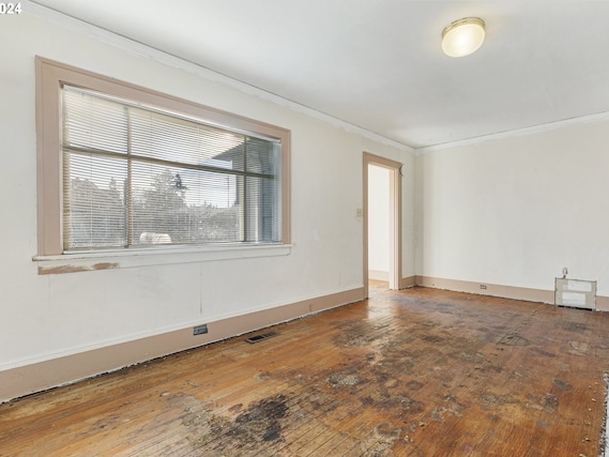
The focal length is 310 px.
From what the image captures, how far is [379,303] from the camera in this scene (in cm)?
494

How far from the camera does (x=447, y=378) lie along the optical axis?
2441 mm

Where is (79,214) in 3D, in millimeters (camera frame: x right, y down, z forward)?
(-1836, -113, 2596)

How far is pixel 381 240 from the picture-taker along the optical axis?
712cm

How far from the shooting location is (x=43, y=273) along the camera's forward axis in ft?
7.83

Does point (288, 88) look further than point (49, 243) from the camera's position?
Yes

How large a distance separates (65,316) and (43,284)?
0.97 ft

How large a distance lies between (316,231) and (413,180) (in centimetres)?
309

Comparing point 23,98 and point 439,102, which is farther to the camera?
point 439,102

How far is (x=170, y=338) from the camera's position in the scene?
2.98 metres

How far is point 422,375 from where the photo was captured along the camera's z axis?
2503 mm

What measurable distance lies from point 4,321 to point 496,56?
4.60m

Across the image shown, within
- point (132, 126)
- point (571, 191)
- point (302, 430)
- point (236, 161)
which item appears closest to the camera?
point (302, 430)

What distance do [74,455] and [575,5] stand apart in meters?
4.35

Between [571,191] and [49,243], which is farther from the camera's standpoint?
[571,191]

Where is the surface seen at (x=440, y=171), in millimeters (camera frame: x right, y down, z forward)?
(2710, -1125, 6014)

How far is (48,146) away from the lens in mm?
2406

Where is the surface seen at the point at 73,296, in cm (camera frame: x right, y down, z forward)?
(-182, 54, 251)

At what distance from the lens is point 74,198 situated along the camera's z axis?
257cm

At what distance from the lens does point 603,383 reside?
230 cm

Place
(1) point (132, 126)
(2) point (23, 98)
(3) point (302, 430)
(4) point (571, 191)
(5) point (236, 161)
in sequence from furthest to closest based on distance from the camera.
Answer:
(4) point (571, 191) > (5) point (236, 161) > (1) point (132, 126) > (2) point (23, 98) > (3) point (302, 430)

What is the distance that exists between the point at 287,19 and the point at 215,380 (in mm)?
2935

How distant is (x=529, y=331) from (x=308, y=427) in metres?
3.09
